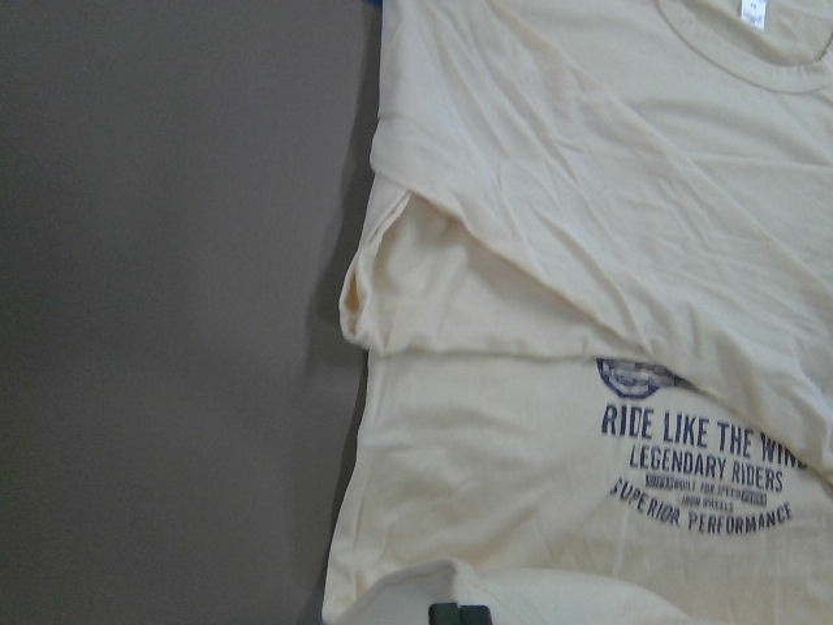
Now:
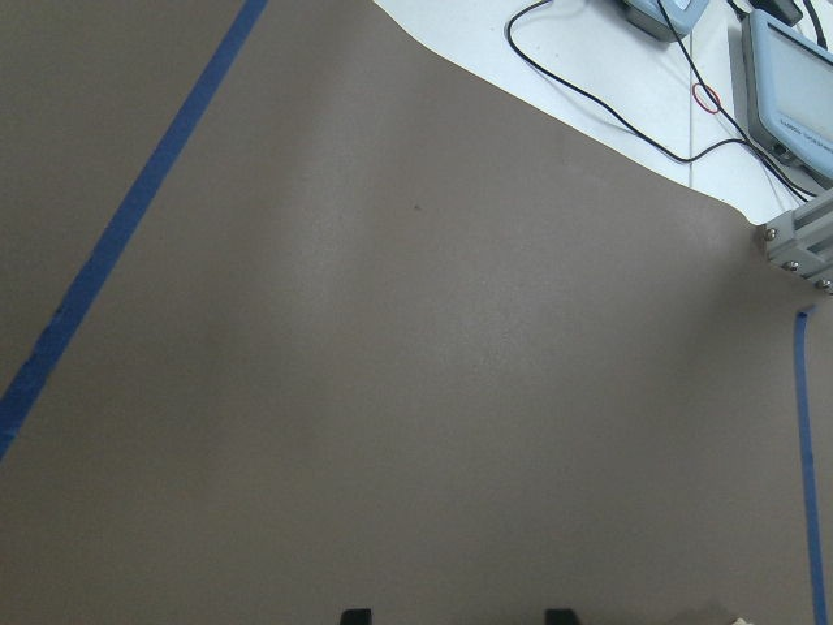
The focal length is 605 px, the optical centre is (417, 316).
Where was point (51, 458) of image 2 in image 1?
out of view
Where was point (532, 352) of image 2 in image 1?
out of view
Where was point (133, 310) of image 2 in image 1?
out of view
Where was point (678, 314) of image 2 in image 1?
out of view
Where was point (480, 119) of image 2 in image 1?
out of view
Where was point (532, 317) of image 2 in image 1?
out of view
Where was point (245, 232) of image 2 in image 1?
out of view
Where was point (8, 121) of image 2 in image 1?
out of view
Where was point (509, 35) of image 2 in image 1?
out of view
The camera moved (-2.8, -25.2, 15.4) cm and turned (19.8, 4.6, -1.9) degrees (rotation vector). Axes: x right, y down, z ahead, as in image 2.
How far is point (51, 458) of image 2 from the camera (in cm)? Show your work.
In image 1: out of view, so can't triangulate
Depth ≈ 21.3 cm
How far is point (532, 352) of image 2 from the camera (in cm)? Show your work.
In image 1: out of view, so can't triangulate
Depth ≈ 31.5 cm
